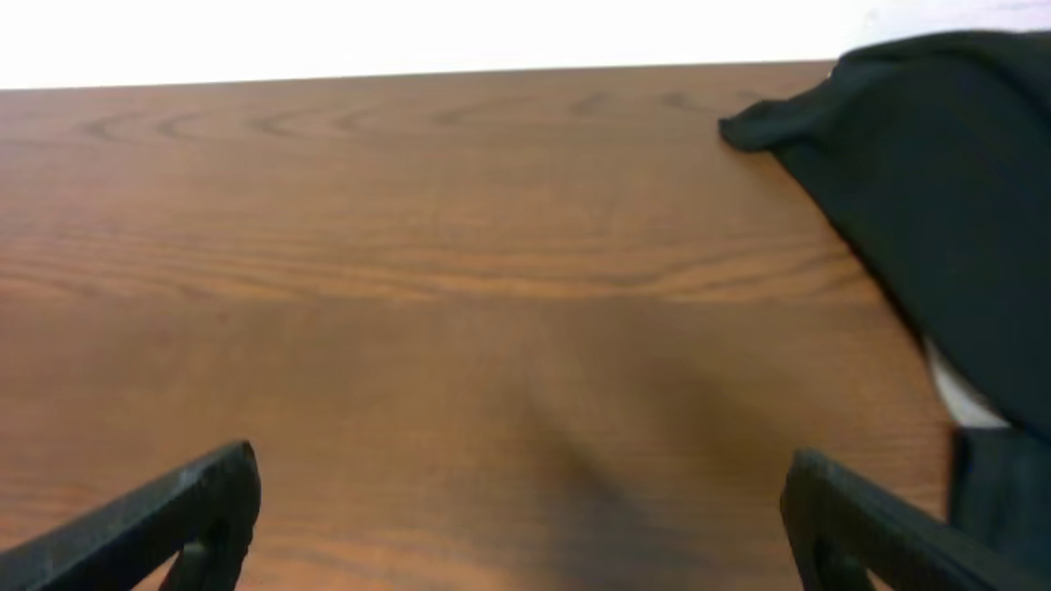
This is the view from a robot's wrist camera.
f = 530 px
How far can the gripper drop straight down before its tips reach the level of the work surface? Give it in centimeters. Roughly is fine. 17
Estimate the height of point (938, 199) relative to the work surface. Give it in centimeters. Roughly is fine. 4
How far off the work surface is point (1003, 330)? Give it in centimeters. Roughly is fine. 3
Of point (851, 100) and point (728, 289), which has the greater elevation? point (851, 100)
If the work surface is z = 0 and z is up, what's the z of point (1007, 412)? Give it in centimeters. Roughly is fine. 2
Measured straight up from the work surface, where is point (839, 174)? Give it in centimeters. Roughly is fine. 2
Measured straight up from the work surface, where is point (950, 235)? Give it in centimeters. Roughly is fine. 4
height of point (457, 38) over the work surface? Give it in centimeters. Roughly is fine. 3
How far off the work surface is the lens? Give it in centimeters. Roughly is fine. 27
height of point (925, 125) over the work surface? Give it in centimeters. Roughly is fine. 6
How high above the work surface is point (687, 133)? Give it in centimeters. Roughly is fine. 0
